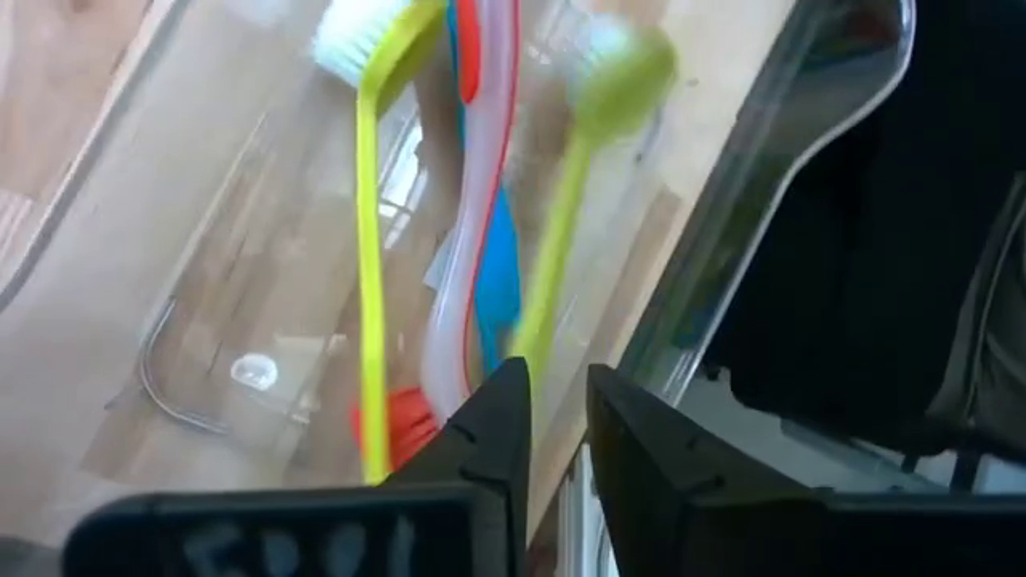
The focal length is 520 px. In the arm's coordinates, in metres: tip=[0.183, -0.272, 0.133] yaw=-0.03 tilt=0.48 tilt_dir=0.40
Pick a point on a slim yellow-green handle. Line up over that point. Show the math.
Slim yellow-green handle: pixel (536, 330)
Where the gripper would land: (441, 311)
Error right in the image: about 0.045 m
Error up in the image: about -0.014 m
Image right, in the arm's axes = (cos(yaw), sin(yaw)) = (cos(-0.03), sin(-0.03)) = (1.000, -0.030)
Image up, in the arm's axes = (-sin(yaw), cos(yaw)) = (0.030, 1.000)
Move = error right * image right + error up * image up = 0.045 * (1.000, -0.030) + (-0.014) * (0.030, 1.000) = (0.045, -0.015) m
Goal = tip + move = (0.183, -0.272) + (0.045, -0.015) = (0.228, -0.287) m
Distance to move = sqrt(0.045^2 + (-0.015)^2) = 0.047 m
Already lined up (within 0.02 m)? 0.047 >= 0.02, so no
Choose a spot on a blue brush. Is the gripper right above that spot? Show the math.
Blue brush: pixel (497, 286)
Where the gripper would land: (441, 311)
Error right in the image: about 0.026 m
Error up in the image: about 0.007 m
Image right, in the arm's axes = (cos(yaw), sin(yaw)) = (cos(-0.03), sin(-0.03)) = (1.000, -0.030)
Image up, in the arm's axes = (-sin(yaw), cos(yaw)) = (0.030, 1.000)
Move = error right * image right + error up * image up = 0.026 * (1.000, -0.030) + 0.007 * (0.030, 1.000) = (0.026, 0.006) m
Goal = tip + move = (0.183, -0.272) + (0.026, 0.006) = (0.209, -0.266) m
Distance to move = sqrt(0.026^2 + 0.006^2) = 0.027 m
Lined up (within 0.02 m)? 0.027 >= 0.02, so no
